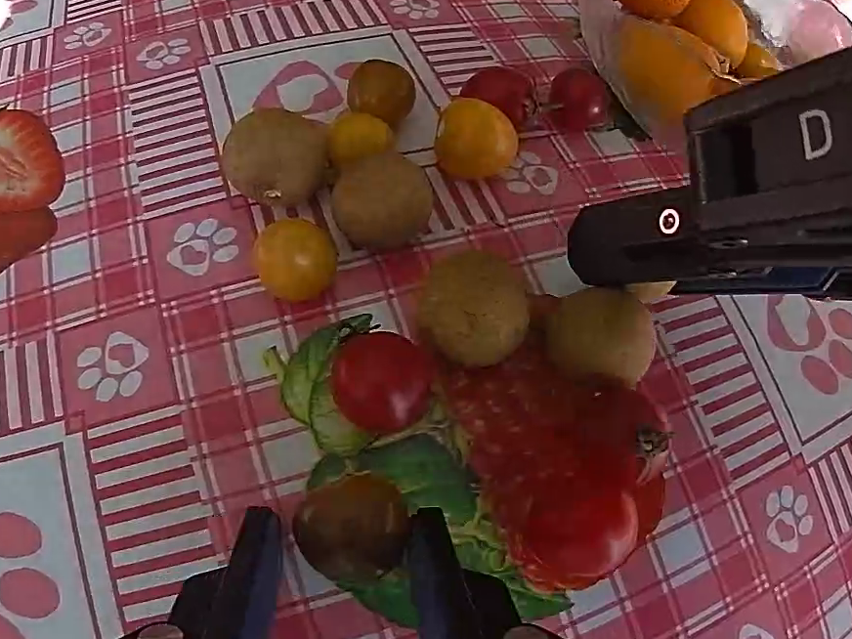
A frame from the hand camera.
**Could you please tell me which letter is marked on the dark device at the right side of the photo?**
The dark device is marked with a white letter D.

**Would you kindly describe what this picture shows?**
A gripper's dark fingers are around a small dark round fruit on a pink and white patterned cloth, with red, yellow and brownish round fruits spread around and another dark device at the right.

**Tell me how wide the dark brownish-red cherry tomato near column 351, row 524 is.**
24 millimeters.

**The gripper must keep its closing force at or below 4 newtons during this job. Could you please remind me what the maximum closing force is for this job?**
The maximum closing force is 4 newtons.

